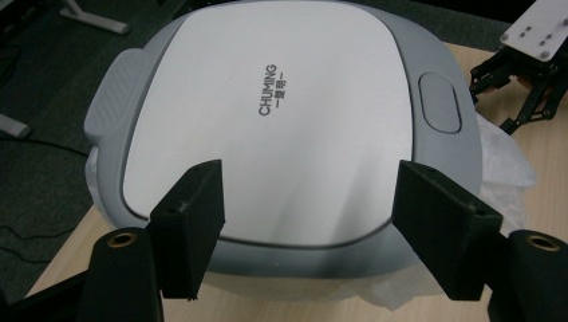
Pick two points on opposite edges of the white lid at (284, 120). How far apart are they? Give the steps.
Real size ≈ 15.0 cm
Opposite edges: (146, 99), (411, 140)
Apparent size = √((411 − 146)² + (140 − 99)²) = 268 px
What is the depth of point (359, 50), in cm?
17.8
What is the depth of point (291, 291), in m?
0.166
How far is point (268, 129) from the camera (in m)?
0.155
